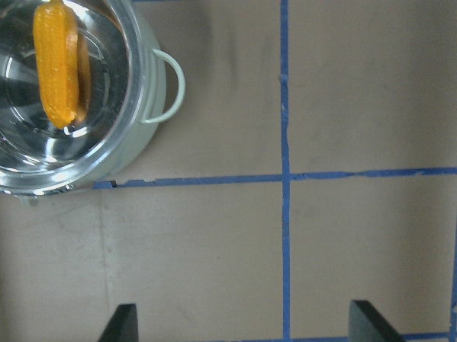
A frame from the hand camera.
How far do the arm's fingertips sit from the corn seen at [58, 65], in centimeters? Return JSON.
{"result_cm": 33.2}
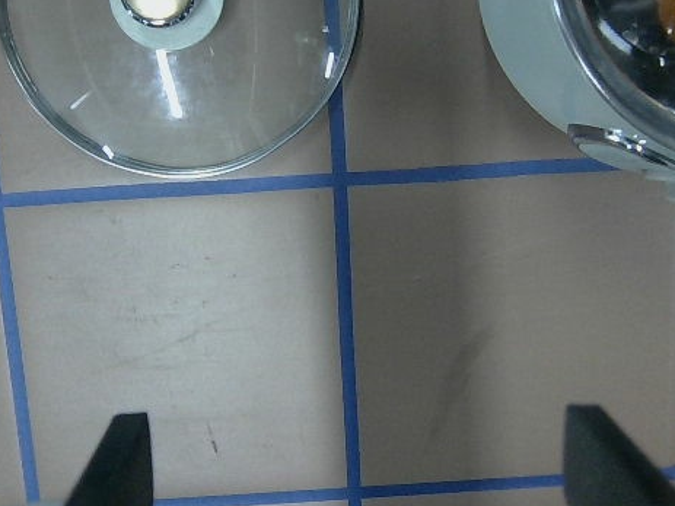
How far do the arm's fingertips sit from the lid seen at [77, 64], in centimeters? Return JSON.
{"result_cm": 36.1}
